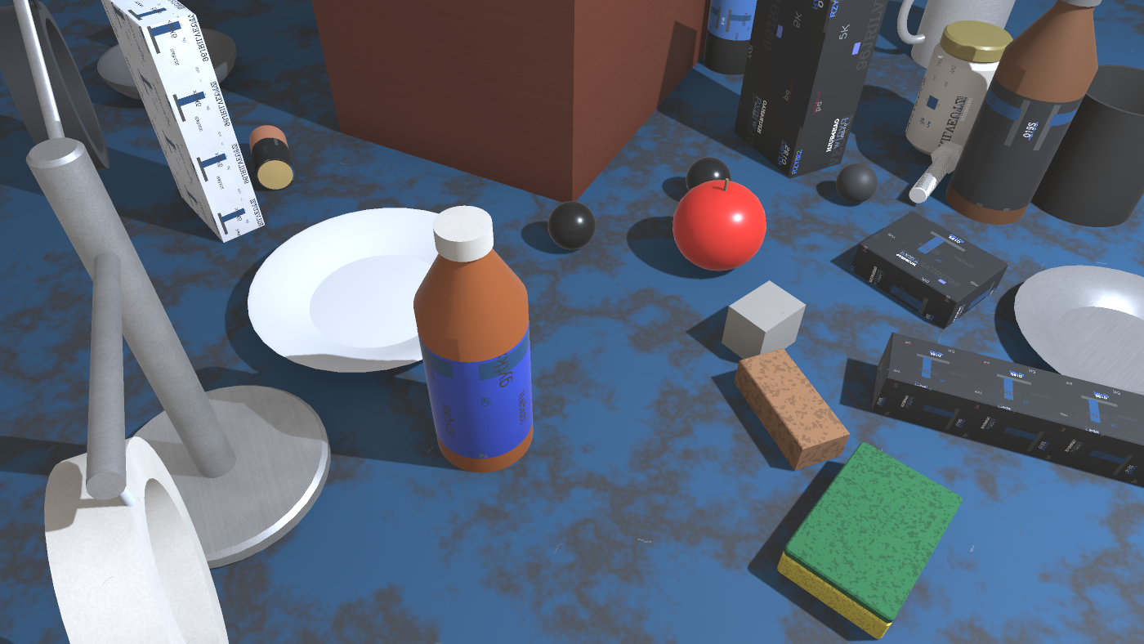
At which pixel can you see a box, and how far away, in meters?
[187,111], 0.577 meters

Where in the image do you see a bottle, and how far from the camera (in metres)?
[475,346], 0.415 metres

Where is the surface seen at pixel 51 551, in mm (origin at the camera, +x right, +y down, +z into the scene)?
(-159, 70, 239)

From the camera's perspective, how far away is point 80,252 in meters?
0.35

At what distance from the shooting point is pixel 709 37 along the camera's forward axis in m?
0.87

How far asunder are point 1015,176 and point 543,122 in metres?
0.40

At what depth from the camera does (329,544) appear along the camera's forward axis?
458 millimetres

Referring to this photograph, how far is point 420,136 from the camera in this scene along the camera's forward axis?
733 mm

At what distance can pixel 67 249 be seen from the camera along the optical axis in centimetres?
64.8

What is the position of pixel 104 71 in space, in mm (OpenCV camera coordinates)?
(-483, -259, 808)

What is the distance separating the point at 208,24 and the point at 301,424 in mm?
681

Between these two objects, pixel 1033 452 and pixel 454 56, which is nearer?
pixel 1033 452

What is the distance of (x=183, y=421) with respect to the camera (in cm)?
43.5

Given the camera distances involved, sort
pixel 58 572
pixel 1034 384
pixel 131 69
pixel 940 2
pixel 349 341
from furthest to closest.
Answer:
pixel 940 2 > pixel 131 69 > pixel 349 341 > pixel 1034 384 > pixel 58 572

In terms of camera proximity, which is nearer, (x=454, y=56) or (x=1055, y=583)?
(x=1055, y=583)

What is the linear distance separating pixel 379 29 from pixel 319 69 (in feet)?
0.77

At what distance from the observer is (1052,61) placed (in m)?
0.59

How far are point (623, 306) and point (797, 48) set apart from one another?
0.910ft

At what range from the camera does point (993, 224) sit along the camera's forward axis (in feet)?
2.25
